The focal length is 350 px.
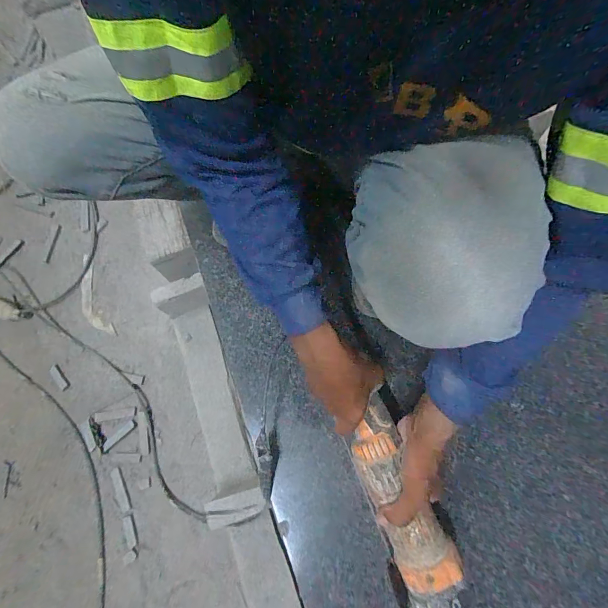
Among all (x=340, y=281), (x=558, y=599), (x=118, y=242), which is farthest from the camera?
(x=118, y=242)

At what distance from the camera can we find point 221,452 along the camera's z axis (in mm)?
680

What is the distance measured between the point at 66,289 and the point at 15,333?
14.2 centimetres

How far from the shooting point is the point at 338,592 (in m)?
0.496

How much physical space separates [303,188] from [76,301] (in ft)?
2.373

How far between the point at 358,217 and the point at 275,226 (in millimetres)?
106

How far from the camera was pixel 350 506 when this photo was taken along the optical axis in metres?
0.529

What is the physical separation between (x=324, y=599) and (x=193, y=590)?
279mm

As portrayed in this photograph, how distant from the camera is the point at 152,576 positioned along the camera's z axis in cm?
62.5

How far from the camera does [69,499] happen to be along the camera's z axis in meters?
0.667

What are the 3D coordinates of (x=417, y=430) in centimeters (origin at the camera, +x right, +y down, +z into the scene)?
(13.0, 14.6, 40.9)

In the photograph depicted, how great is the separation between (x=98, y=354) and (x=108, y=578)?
0.425 metres

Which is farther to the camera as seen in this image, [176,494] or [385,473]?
[176,494]

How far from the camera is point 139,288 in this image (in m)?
0.818

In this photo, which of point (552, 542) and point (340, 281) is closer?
point (340, 281)

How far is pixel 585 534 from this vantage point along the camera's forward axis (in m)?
0.511

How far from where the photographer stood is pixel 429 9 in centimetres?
24.9

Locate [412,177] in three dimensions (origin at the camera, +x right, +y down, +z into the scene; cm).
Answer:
(7.5, -8.8, 24.3)

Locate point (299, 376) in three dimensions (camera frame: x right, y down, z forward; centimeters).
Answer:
(-0.9, 12.2, 59.2)

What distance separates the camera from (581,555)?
50.4 cm

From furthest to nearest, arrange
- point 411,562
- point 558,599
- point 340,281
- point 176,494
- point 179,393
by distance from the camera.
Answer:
point 179,393 > point 176,494 > point 558,599 > point 411,562 > point 340,281

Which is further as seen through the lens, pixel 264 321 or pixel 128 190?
pixel 264 321

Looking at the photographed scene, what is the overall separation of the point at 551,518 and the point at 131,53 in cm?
73.2
